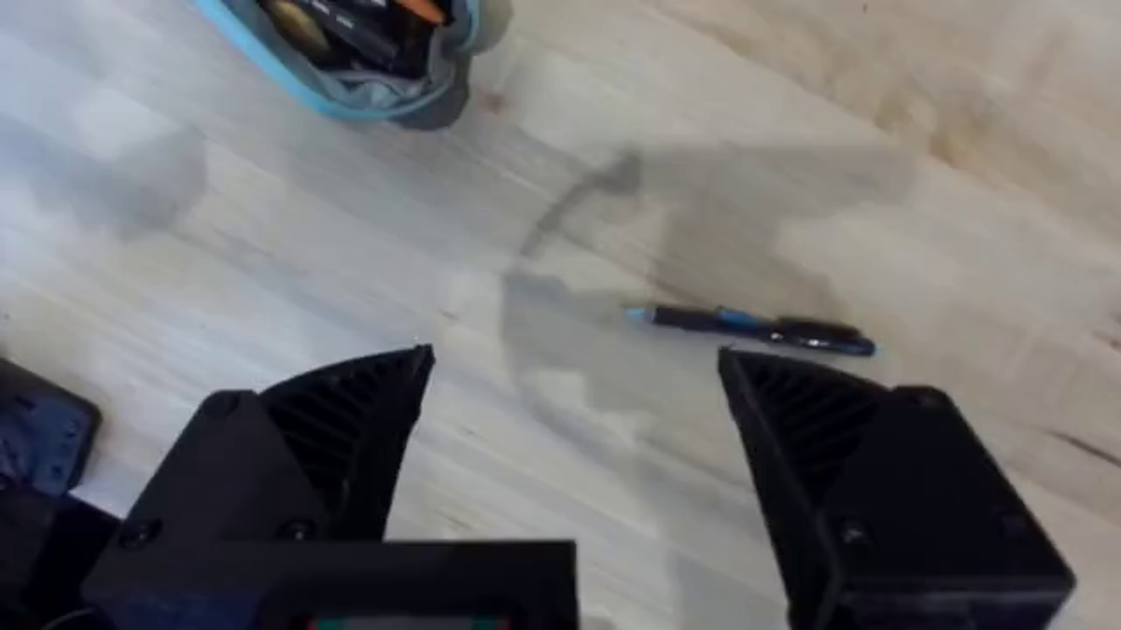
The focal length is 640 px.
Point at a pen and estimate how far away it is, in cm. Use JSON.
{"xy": [783, 331], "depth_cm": 37.0}
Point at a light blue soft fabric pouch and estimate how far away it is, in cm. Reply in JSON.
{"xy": [359, 95], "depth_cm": 31.2}
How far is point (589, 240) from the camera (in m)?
0.38
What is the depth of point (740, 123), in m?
0.36
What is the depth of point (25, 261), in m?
0.41
